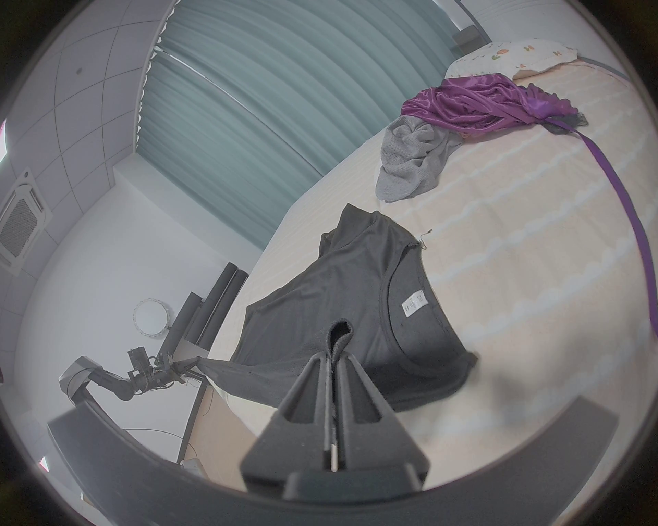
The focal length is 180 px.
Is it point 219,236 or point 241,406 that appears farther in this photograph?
point 219,236

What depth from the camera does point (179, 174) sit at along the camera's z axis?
5.878 ft

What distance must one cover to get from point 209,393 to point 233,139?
2862mm

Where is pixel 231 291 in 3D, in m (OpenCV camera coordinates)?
(-1.308, 0.386, 2.187)

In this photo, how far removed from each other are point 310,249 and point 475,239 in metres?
0.441

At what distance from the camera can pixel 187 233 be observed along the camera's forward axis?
200.2cm

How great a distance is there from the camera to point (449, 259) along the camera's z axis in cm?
19.3

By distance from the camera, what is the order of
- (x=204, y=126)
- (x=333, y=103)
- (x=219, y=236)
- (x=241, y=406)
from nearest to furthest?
(x=241, y=406) < (x=333, y=103) < (x=204, y=126) < (x=219, y=236)

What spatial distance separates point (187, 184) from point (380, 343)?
2.871 m

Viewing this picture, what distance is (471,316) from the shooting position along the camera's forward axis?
14.0 cm

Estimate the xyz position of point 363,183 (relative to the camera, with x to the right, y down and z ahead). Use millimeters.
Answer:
(117, -264, 555)

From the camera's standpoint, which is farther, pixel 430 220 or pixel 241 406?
pixel 241 406

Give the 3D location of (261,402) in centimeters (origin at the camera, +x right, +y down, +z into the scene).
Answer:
(-13.1, 27.0, 27.8)

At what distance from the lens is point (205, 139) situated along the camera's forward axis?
1.413m

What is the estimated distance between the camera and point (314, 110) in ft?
3.741

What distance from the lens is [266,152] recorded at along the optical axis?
1.486 meters

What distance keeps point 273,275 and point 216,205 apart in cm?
214.2

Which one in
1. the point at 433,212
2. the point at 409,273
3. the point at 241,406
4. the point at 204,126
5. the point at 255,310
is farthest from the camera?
the point at 204,126

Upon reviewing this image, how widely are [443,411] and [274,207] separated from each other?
7.192ft

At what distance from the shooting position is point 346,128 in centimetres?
121.7

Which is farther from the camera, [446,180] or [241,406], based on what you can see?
[241,406]

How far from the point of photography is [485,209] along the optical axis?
7.15 inches

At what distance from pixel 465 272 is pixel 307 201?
105.8 centimetres
